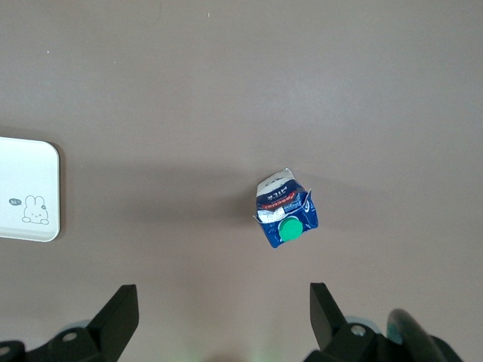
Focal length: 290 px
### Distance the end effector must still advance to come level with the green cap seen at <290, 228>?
about 231 millimeters

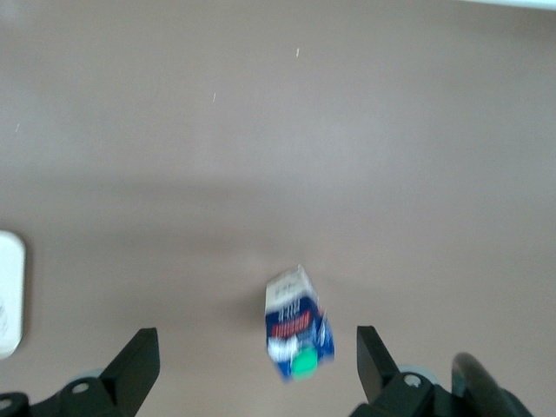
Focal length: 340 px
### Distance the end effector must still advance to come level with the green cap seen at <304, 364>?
about 227 millimeters

